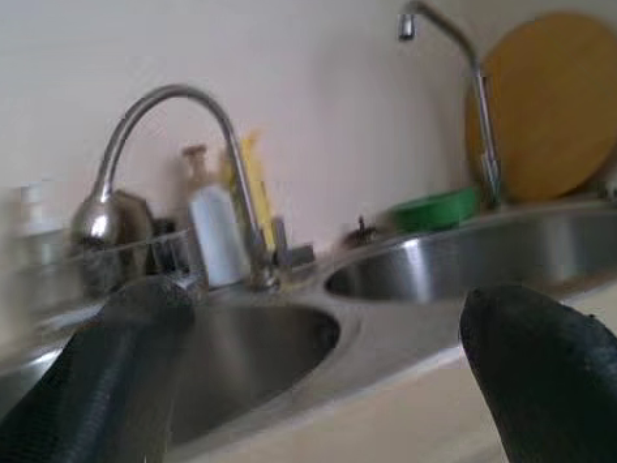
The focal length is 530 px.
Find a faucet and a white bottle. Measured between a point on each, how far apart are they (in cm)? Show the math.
Faucet: at (415, 8), depth ≈ 71.8 cm
White bottle: at (209, 201), depth ≈ 67.9 cm
Offset in the image plane ≈ 38.0 cm
Depth offset = 71.8 - 67.9 = 3.9 cm
Total distance = √(offset in the image plane² + depth offset²) = √(38.0² + 3.9²) = 38.2 cm
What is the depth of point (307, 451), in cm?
22.8
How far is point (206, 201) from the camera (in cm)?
67.8
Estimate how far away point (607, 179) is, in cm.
69.2
